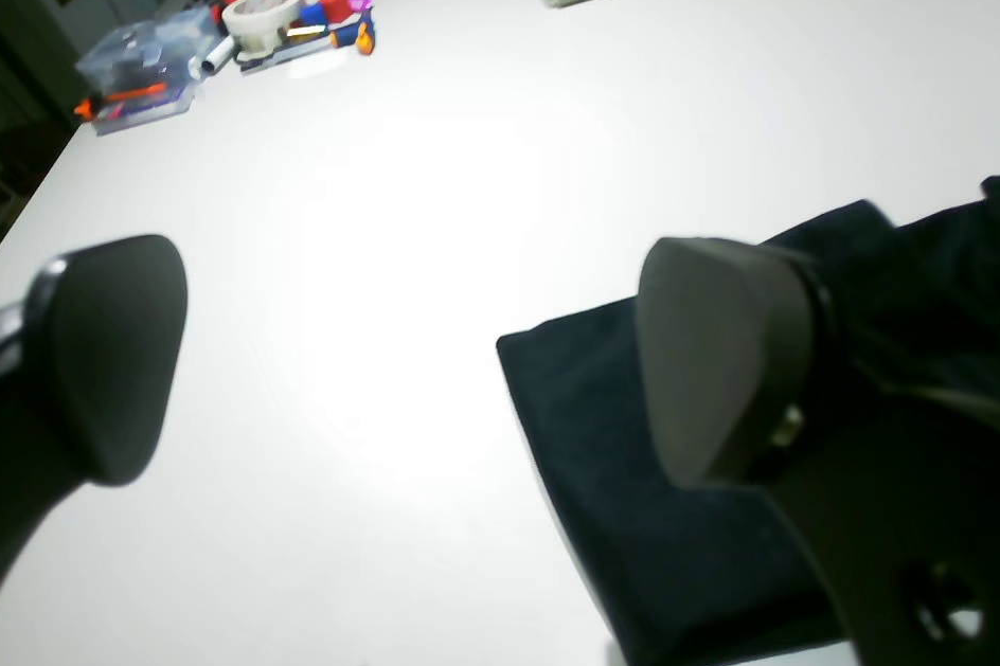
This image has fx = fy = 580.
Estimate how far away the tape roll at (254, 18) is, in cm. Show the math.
Physical size ≈ 10.2 cm
Edges: (234, 35), (302, 2)
Size in pixels = √((302 − 234)² + (35 − 2)²) = 76 px
Depth = focal length × physical size ÷ size in pixels = 580 × 10.2 ÷ 76 = 77.8 cm
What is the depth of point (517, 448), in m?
0.296
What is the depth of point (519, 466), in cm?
29.0
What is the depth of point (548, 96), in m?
0.509
